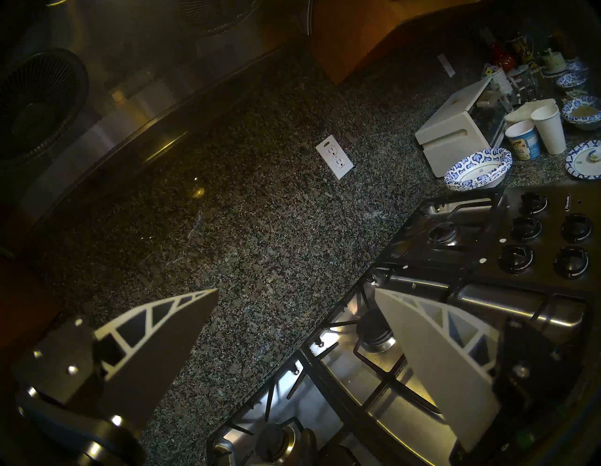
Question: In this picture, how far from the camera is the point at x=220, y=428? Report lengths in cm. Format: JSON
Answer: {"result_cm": 44.4}

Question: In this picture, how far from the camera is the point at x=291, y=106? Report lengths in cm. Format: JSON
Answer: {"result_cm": 58.8}

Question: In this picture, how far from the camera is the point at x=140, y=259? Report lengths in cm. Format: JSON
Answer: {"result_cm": 46.0}

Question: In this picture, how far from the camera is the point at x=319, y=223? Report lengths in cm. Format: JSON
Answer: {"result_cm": 61.8}

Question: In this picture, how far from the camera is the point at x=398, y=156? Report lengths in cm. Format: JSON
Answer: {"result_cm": 72.7}

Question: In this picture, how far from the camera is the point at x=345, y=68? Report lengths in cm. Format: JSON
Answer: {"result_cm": 57.2}

